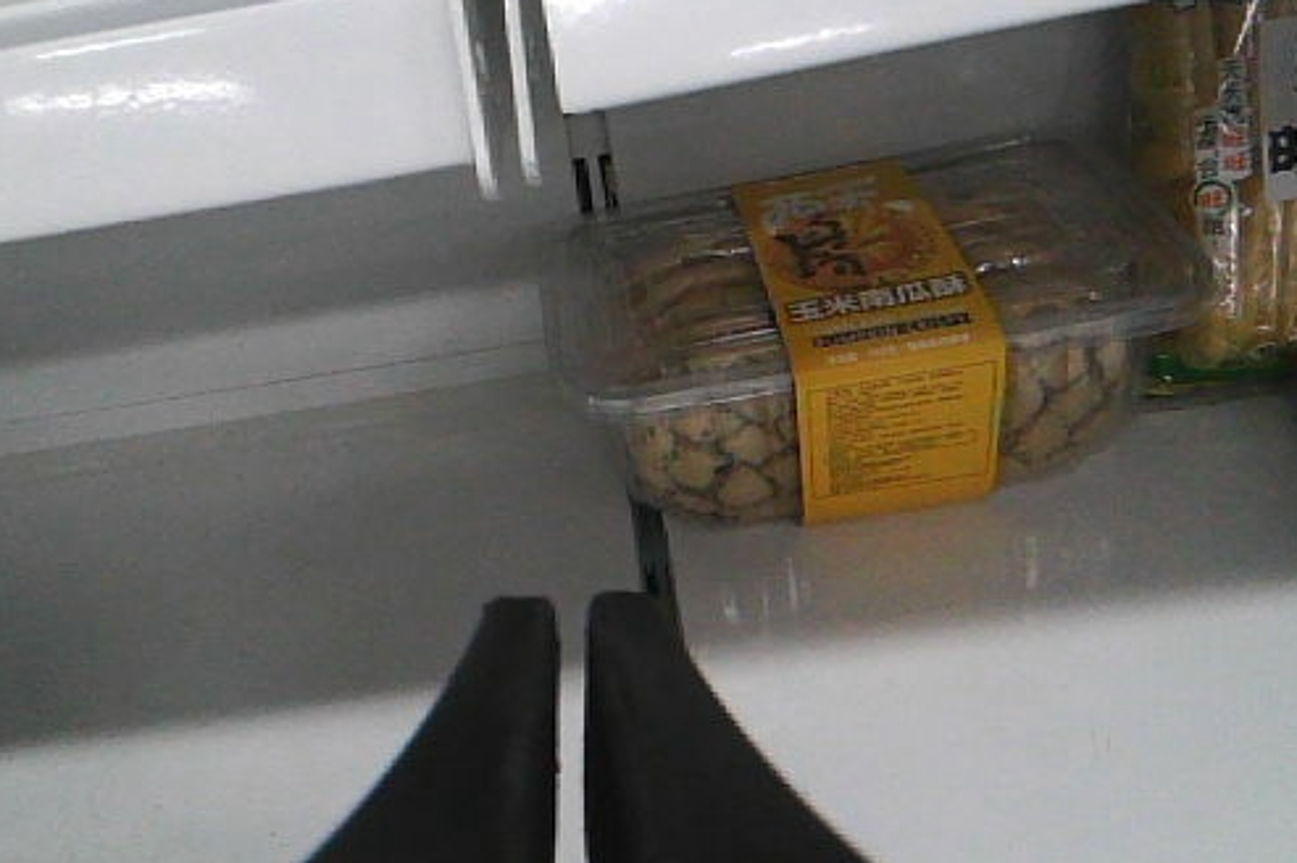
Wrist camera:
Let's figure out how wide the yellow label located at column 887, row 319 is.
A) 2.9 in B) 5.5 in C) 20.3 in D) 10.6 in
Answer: A)
